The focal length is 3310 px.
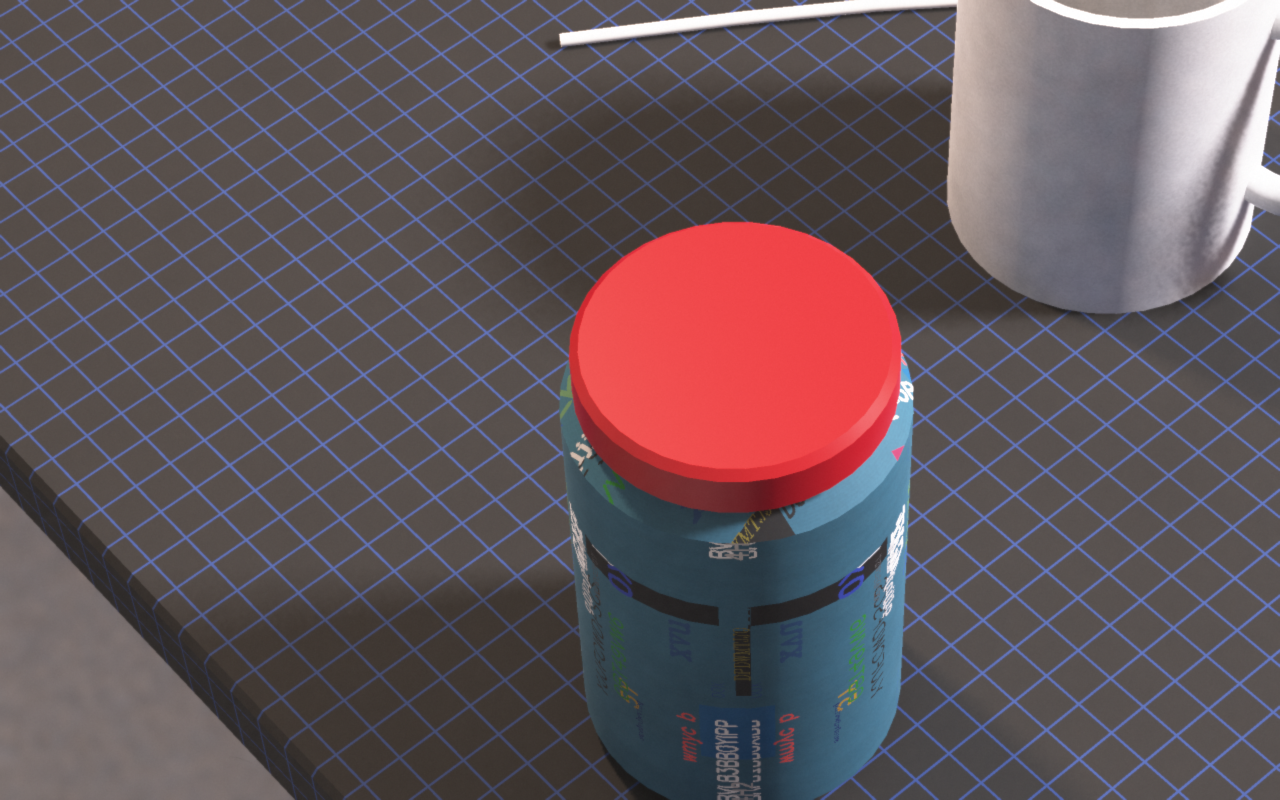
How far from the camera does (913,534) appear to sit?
2.808ft

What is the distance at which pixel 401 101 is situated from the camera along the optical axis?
95.6 centimetres

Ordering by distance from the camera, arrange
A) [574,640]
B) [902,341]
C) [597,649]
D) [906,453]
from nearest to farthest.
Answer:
[906,453]
[597,649]
[574,640]
[902,341]

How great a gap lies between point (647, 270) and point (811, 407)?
2.07 inches

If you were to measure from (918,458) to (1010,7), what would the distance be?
124mm

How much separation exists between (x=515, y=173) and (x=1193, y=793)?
0.268 metres

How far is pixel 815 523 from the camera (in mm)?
712

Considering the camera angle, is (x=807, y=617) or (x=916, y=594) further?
(x=916, y=594)

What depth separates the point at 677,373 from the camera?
71.4cm

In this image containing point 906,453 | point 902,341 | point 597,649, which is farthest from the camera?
point 902,341

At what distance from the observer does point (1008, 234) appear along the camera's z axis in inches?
35.00

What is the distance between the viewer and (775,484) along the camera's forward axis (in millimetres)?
700

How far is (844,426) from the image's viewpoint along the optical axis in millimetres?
703

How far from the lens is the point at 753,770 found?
30.86 inches

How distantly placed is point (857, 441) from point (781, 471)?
0.019 meters

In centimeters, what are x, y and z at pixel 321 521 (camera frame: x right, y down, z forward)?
(-8.3, 3.2, 86.5)

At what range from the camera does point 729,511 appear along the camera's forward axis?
706 millimetres

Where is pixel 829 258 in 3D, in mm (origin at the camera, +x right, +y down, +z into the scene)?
(42, -31, 732)

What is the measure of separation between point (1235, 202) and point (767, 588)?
0.227 meters

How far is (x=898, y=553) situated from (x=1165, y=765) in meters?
0.104

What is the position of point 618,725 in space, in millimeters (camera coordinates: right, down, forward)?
(-5, 78, 794)

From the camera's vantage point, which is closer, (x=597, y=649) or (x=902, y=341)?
(x=597, y=649)
